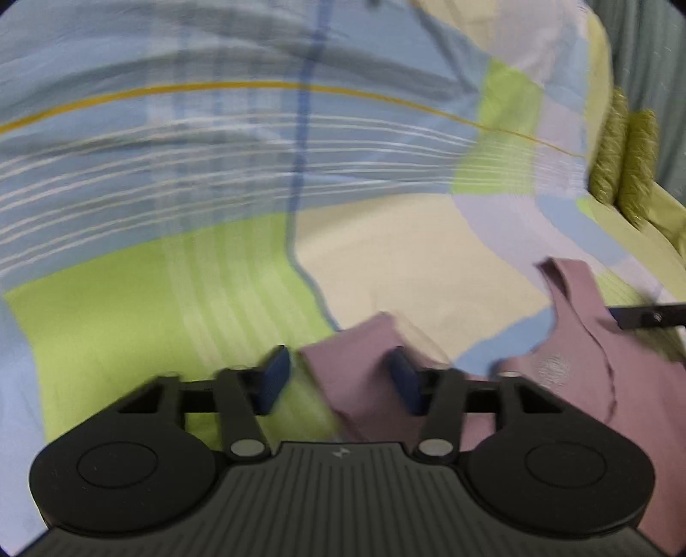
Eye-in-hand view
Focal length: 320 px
How far from the camera would you say the spot at <487, 309> is, in centimeters? Number only.
19.6
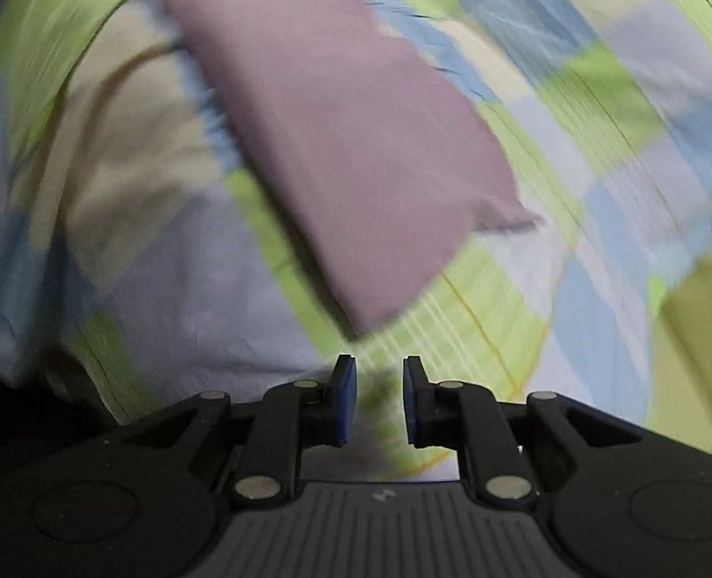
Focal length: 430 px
How far from the camera would you say the spot at <295, 70> is, in centimeters? Number only.
21.7
